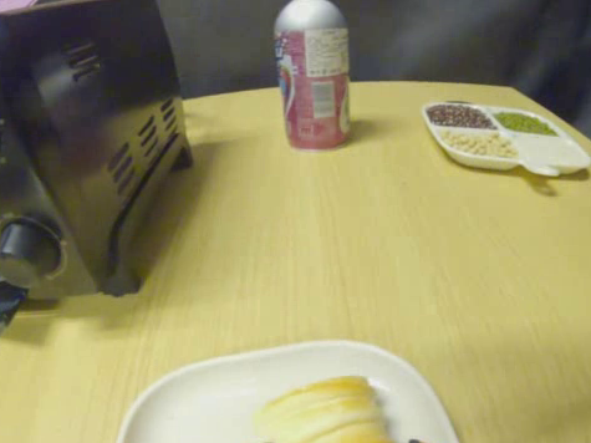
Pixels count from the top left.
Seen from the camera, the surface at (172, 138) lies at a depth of 35 cm.
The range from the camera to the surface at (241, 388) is 17 cm.
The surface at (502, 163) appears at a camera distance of 31 cm.
